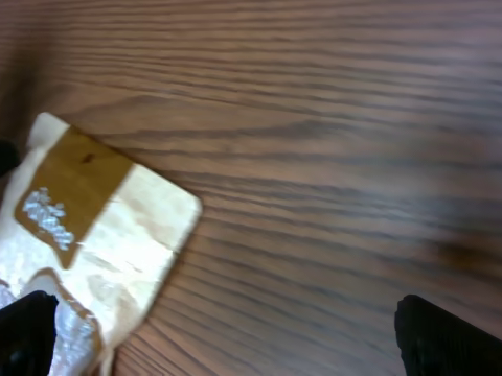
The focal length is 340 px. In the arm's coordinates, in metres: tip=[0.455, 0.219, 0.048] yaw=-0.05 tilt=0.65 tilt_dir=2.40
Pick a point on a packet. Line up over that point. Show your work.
Packet: at (96, 218)
Where the gripper would land: (299, 268)
Error right in the picture ≈ -0.110 m
Error up in the picture ≈ 0.014 m
Picture right, in the arm's axes = (cos(yaw), sin(yaw)) = (cos(-0.05), sin(-0.05)) = (0.999, -0.050)
Picture up, in the arm's axes = (-sin(yaw), cos(yaw)) = (0.050, 0.999)
Move = error right * picture right + error up * picture up = -0.110 * (0.999, -0.050) + 0.014 * (0.050, 0.999) = (-0.109, 0.019) m
Goal = tip + move = (0.455, 0.219) + (-0.109, 0.019) = (0.346, 0.238) m
Length of the move = sqrt((-0.109)^2 + 0.019^2) = 0.111 m
Lined up before the move (within 0.02 m)? 0.111 >= 0.02, so no
